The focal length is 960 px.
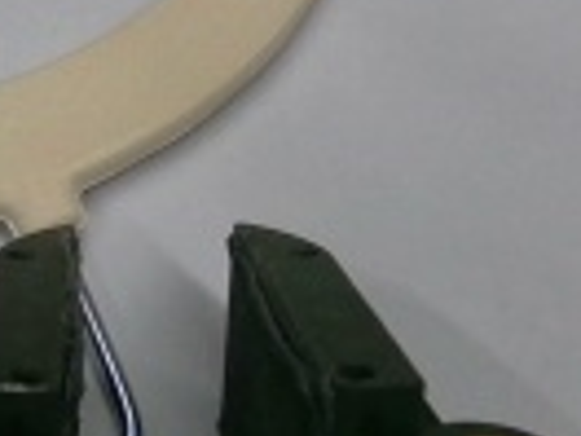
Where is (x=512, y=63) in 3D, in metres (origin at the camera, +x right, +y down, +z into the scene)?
(0.029, -0.021, 0.141)

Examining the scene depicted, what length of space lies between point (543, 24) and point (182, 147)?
0.06 m

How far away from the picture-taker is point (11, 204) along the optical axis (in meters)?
0.12

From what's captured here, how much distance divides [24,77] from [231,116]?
0.03 m

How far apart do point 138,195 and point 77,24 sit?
1.21 inches

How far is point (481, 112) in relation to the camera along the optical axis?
136 mm

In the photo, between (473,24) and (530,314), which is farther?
(473,24)

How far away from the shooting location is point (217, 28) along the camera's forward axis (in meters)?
0.13

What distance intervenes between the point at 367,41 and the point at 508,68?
19mm

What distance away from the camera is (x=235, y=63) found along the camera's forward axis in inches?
5.15

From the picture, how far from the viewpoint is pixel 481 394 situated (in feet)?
0.38

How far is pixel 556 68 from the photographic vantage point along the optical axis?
14.2cm

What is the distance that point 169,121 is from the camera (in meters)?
0.12

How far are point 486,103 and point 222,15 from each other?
3.7 centimetres

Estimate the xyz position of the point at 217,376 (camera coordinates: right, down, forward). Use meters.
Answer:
(-0.009, 0.018, 0.111)

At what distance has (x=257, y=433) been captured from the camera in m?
0.08

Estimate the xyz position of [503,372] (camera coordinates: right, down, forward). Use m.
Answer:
(0.023, 0.018, 0.117)

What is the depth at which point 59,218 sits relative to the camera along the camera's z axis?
0.379ft

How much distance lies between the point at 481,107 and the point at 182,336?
0.172 ft
